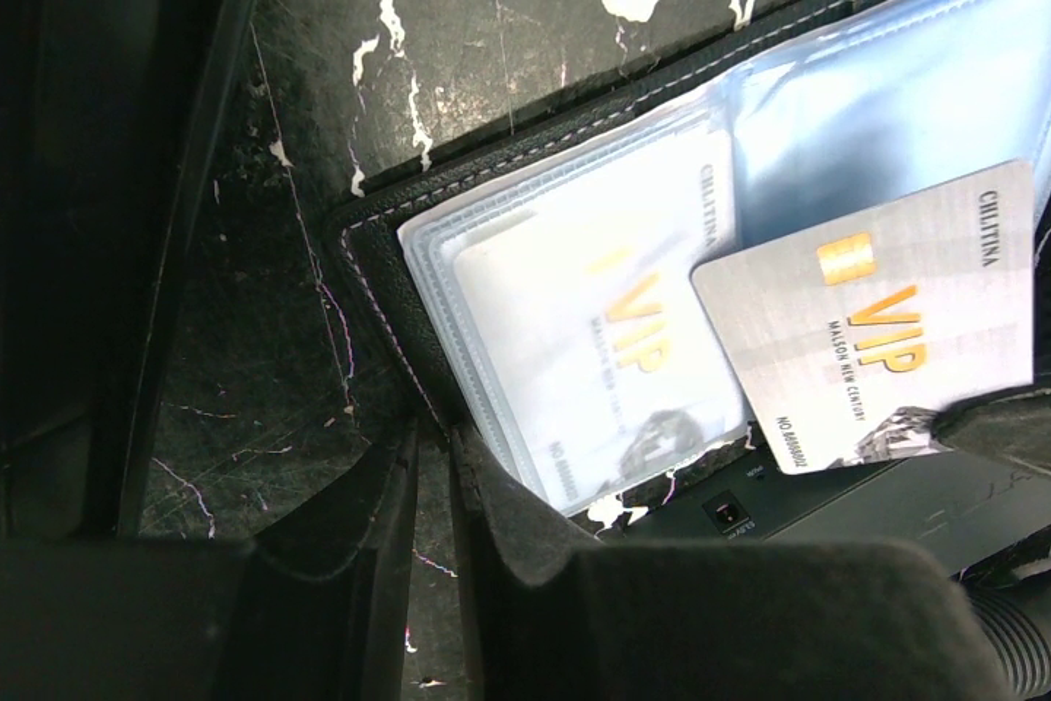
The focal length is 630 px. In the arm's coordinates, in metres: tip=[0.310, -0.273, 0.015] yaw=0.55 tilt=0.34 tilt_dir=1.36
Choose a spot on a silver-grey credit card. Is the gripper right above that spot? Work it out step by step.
Silver-grey credit card: at (870, 313)
Going straight down, the gripper lands at: (428, 428)
Gap right in the image: about 0.085 m
Gap up in the image: about 0.036 m
Image right, in the arm's axes = (cos(yaw), sin(yaw)) = (cos(0.55), sin(0.55)) = (0.853, 0.523)
Image up, in the arm's axes = (-sin(yaw), cos(yaw)) = (-0.523, 0.853)
Move = gap right * image right + gap up * image up = 0.085 * (0.853, 0.523) + 0.036 * (-0.523, 0.853) = (0.054, 0.075) m
New position = tip + move = (0.310, -0.273) + (0.054, 0.075) = (0.364, -0.198) m
Distance to move = sqrt(0.054^2 + 0.075^2) = 0.092 m
Lined up (within 0.02 m)? 0.092 >= 0.02, so no
